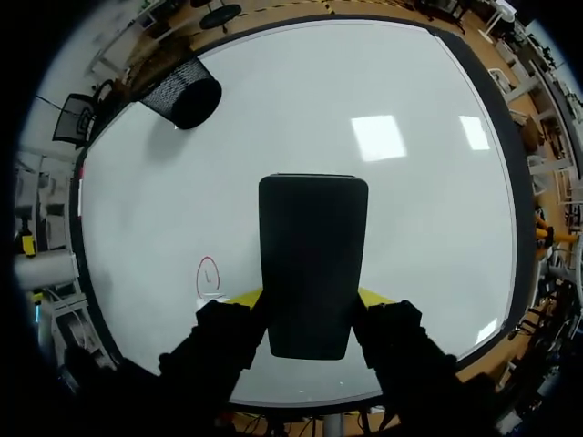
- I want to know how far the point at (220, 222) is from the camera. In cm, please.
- 19.2 cm
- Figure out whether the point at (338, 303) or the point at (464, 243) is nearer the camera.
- the point at (338, 303)
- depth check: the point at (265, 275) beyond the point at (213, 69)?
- no
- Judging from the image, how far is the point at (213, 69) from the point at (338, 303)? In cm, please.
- 31.9 cm
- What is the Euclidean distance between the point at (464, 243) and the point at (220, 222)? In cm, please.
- 28.5 cm
